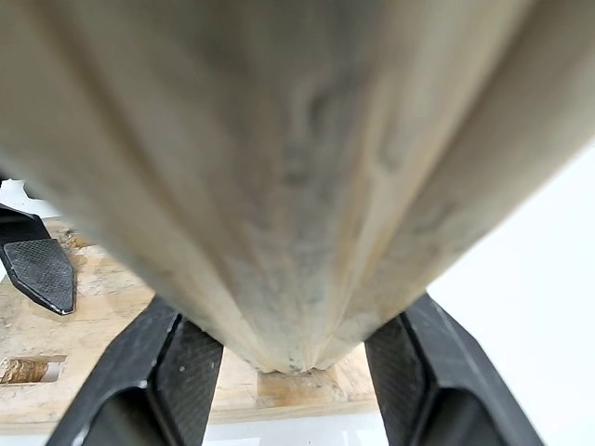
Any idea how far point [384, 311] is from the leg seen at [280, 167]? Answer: Looks like 4.3 centimetres.
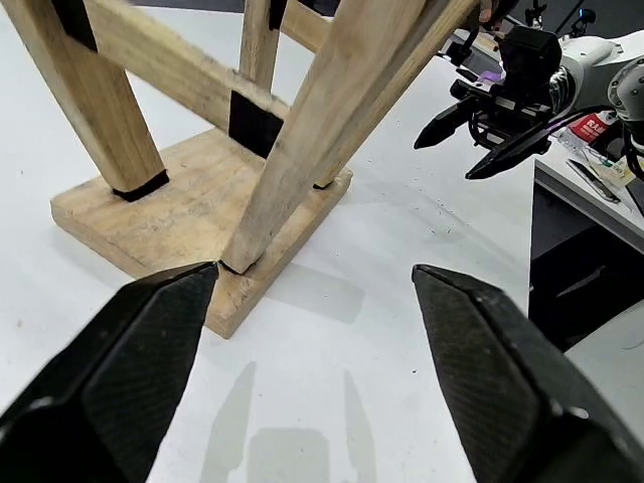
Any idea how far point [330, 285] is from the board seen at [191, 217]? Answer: Looks like 12.1 centimetres.
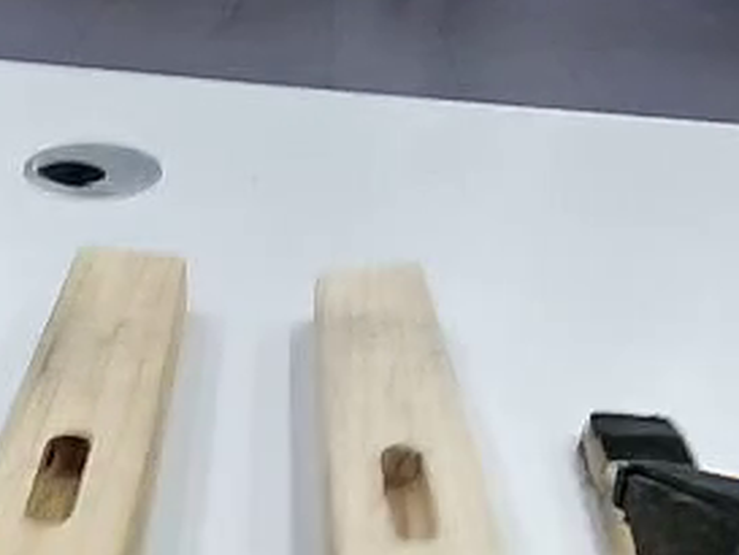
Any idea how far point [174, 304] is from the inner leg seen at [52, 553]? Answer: Looks like 10.2 centimetres.
